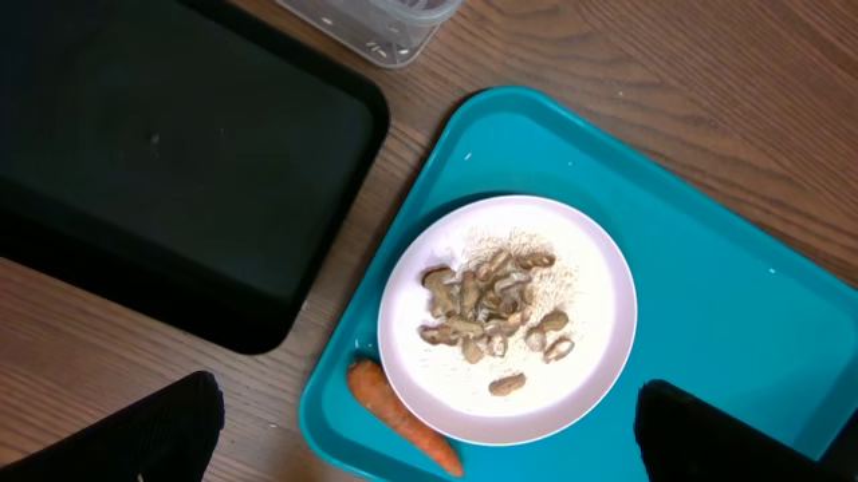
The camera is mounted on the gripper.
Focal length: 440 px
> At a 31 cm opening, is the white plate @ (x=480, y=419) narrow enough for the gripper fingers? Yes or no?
Yes
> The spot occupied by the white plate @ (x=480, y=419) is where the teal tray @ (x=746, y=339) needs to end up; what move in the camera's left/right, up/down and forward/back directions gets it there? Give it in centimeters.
21.9 cm left, 5.6 cm down and 2.2 cm back
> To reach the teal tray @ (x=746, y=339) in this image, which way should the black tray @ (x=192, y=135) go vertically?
Down
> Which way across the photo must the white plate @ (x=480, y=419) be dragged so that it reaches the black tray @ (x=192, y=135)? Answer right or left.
Left
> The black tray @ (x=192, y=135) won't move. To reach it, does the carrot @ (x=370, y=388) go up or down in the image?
Up
